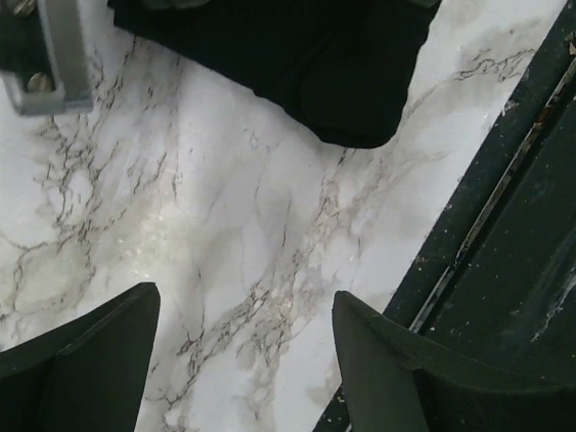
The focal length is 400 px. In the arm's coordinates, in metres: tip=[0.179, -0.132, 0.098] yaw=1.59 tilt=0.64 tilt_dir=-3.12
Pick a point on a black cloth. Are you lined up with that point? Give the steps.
Black cloth: at (331, 60)
Spot straight below the gripper: (243, 248)
Offset right in the picture ≈ 0.041 m
Offset up in the picture ≈ 0.095 m
Picture right, in the arm's axes = (cos(yaw), sin(yaw)) = (cos(1.59), sin(1.59)) = (-0.019, 1.000)
Picture up, in the arm's axes = (-sin(yaw), cos(yaw)) = (-1.000, -0.019)
Move = offset right · picture right + offset up · picture up = 0.041 · (-0.019, 1.000) + 0.095 · (-1.000, -0.019) = (-0.096, 0.039) m
Target = tip + move = (0.179, -0.132) + (-0.096, 0.039) = (0.083, -0.093) m
Length of the move = √((-0.096)² + 0.039²) = 0.104 m
Lined up (within 0.02 m)? 0.104 ≥ 0.02, so no
